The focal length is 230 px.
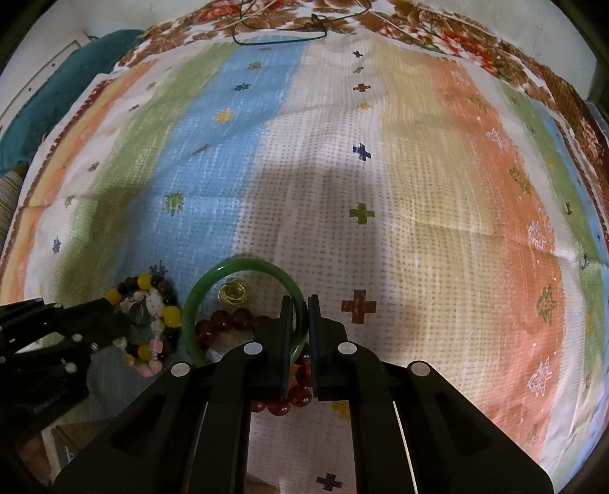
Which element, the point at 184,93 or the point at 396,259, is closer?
the point at 396,259

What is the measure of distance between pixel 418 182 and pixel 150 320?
220 millimetres

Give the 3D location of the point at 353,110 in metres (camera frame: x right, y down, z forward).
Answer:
(0.046, -0.128, 0.187)

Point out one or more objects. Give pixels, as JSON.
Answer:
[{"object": "green bangle", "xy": [243, 266]}]

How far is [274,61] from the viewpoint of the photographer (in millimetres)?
245

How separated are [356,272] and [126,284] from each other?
16.8 centimetres

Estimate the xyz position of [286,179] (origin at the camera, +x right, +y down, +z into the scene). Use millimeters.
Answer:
(-13, -50, 162)

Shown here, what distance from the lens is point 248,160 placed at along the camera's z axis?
17.1 cm

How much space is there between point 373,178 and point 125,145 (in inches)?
11.12

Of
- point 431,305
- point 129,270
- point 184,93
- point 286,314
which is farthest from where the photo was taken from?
point 184,93

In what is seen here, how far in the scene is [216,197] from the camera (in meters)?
0.16

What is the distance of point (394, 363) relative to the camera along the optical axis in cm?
11.4

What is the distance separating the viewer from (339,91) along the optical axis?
209mm

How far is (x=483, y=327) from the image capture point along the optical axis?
0.385 ft

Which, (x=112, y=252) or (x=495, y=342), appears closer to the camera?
(x=495, y=342)

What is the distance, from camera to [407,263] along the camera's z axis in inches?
5.32

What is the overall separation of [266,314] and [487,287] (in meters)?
0.15

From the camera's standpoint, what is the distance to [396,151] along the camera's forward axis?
0.17 m
